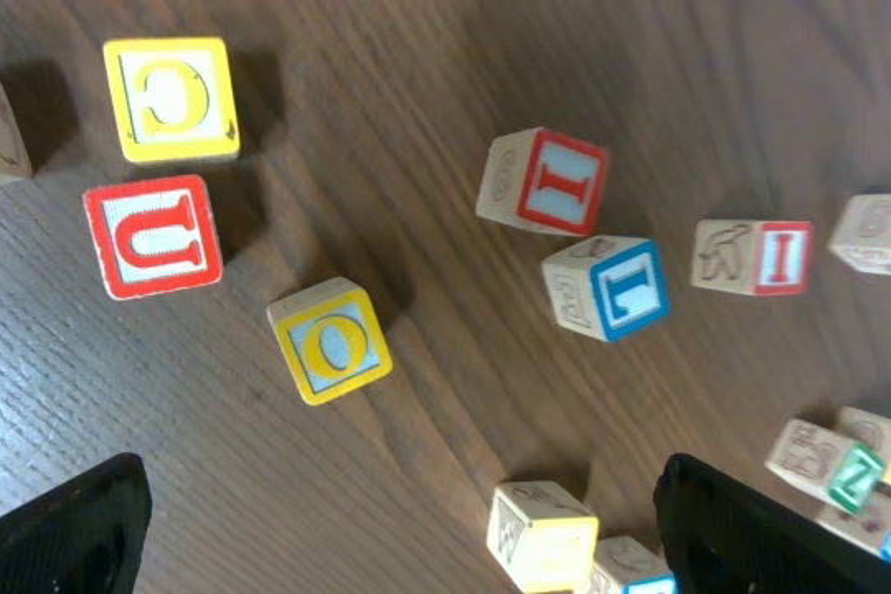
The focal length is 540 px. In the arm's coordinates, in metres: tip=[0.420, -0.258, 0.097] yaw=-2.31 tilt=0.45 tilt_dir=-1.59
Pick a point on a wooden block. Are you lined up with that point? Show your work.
Wooden block: pixel (322, 320)
Going straight down, the gripper lands at: (313, 371)
Error right in the picture ~ 0.002 m
Error up in the picture ~ 0.015 m
Picture right, in the arm's axes = (cos(yaw), sin(yaw)) = (cos(-2.31), sin(-2.31)) = (-0.674, -0.739)
Picture up, in the arm's axes = (-sin(yaw), cos(yaw)) = (0.739, -0.674)
Move = error right * picture right + error up * picture up = 0.002 * (-0.674, -0.739) + 0.015 * (0.739, -0.674) = (0.010, -0.012) m
Target = tip + move = (0.420, -0.258) + (0.010, -0.012) = (0.430, -0.270) m
Distance to move = sqrt(0.010**2 + (-0.012)**2) = 0.016 m
Lined up (within 0.02 m)? 0.016 < 0.02, so yes
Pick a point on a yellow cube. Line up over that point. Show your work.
Yellow cube: pixel (169, 73)
Going straight down, the gripper lands at: (313, 371)
Error right in the picture ~ -0.037 m
Error up in the picture ~ 0.082 m
Picture right, in the arm's axes = (cos(yaw), sin(yaw)) = (cos(-2.31), sin(-2.31)) = (-0.674, -0.739)
Picture up, in the arm's axes = (-sin(yaw), cos(yaw)) = (0.739, -0.674)
Move = error right * picture right + error up * picture up = -0.037 * (-0.674, -0.739) + 0.082 * (0.739, -0.674) = (0.086, -0.028) m
Target = tip + move = (0.420, -0.258) + (0.086, -0.028) = (0.506, -0.286) m
Distance to move = sqrt(0.086**2 + (-0.028)**2) = 0.090 m
Already lined up (within 0.02 m)? 0.090 >= 0.02, so no
